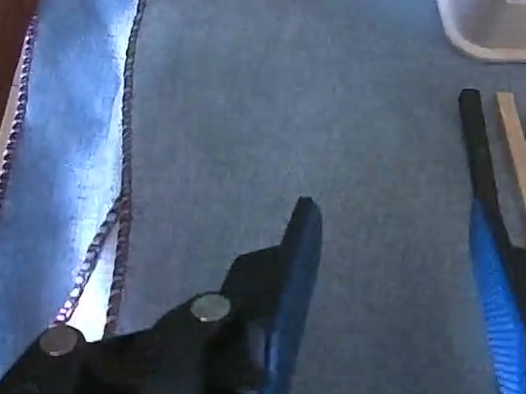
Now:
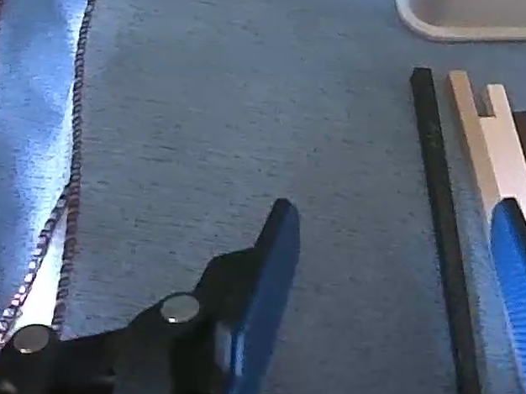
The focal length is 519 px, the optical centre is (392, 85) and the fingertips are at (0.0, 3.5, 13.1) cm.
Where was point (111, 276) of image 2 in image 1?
[163, 294]
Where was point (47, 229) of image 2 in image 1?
[96, 244]
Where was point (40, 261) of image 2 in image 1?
[88, 276]
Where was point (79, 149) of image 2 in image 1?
[129, 162]
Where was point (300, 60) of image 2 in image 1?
[349, 76]
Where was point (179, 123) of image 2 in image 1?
[230, 137]
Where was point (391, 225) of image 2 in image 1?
[433, 244]
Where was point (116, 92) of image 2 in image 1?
[167, 105]
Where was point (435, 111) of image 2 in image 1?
[483, 132]
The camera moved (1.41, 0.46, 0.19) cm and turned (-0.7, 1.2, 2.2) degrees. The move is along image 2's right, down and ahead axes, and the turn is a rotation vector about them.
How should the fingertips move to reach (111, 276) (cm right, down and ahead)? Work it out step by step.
Same point in image 1: (163, 294)
Lens distortion: too large to triangulate
Estimated depth ≈ 11.7 cm
Right of the camera ≈ -7.5 cm
Down from the camera ≈ 5.1 cm
Offset = (right, down, depth) − fingertips = (-7.5, 5.1, 11.7) − (0.0, 3.5, 13.1) = (-7.5, 1.6, -1.4) cm
Between the fingers? no
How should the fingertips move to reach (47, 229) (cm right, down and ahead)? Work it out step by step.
Same point in image 1: (96, 244)
Lens distortion: too large to triangulate
Estimated depth ≈ 11.6 cm
Right of the camera ≈ -9.5 cm
Down from the camera ≈ 4.0 cm
Offset = (right, down, depth) − fingertips = (-9.5, 4.0, 11.6) − (0.0, 3.5, 13.1) = (-9.5, 0.5, -1.5) cm
Between the fingers? no
